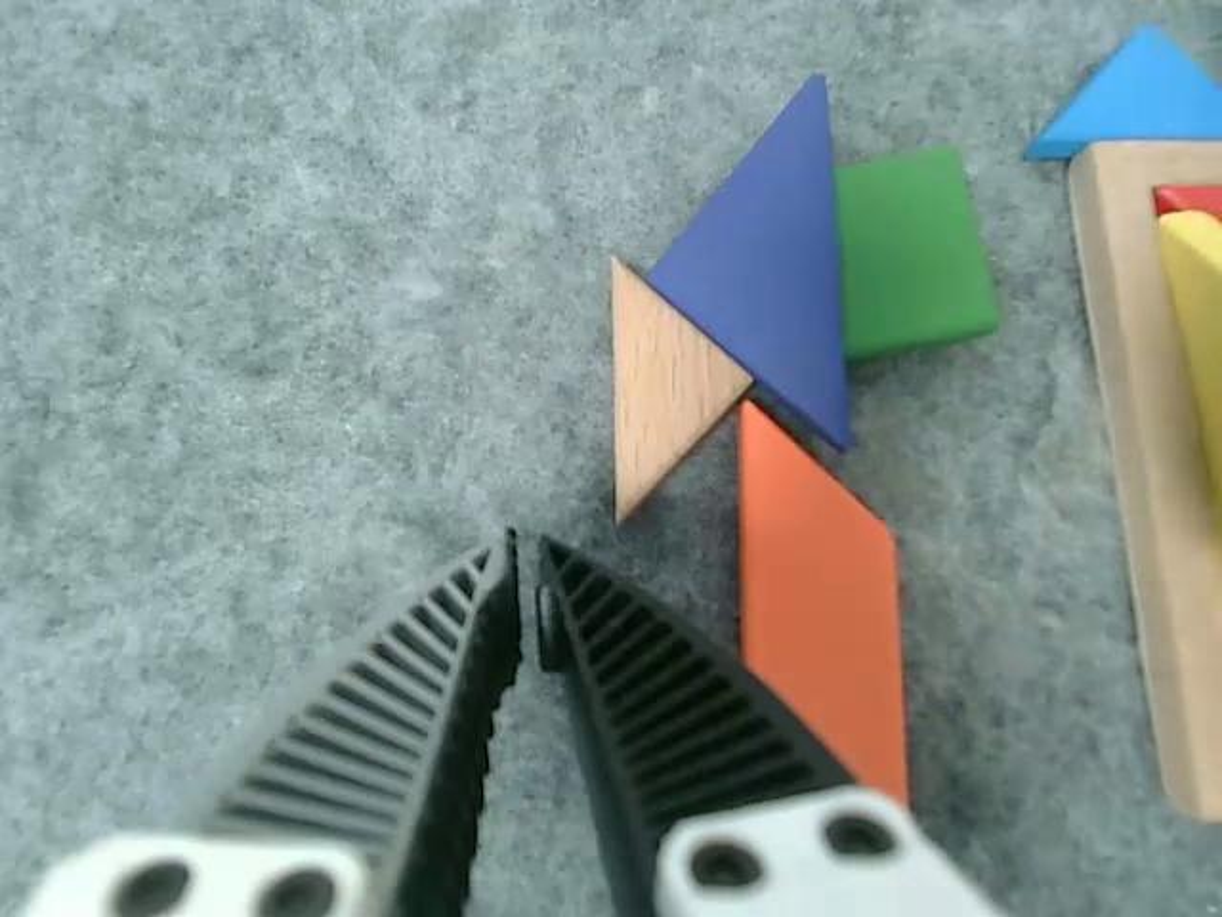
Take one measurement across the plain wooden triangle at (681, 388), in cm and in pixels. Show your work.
True span ≈ 2.2 cm
Edge pixels: (613, 389), (750, 387)
Apparent span = √((750 − 613)² + (389 − 387)²) = 137 px
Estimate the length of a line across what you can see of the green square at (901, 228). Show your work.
True span ≈ 3.2 cm
Edge pixels: (887, 157), (925, 344)
Apparent span = √((925 − 887)² + (344 − 157)²) = 191 px
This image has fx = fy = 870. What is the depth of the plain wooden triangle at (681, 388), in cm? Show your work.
Depth = focal length × true span / apparent span = 870 × 2.2 / 137 = 14.0 cm
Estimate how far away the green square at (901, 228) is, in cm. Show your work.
Depth = focal length × true span / apparent span = 870 × 3.2 / 191 = 14.6 cm
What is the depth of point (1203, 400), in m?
0.142
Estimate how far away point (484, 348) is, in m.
0.147
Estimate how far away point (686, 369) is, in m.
0.136
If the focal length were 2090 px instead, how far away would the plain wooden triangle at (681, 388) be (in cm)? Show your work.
Depth = focal length × true span / apparent span = 2090 × 2.2 / 137 = 33.6 cm
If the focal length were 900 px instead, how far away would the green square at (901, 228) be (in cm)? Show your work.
Depth = focal length × true span / apparent span = 900 × 3.2 / 191 = 15.1 cm
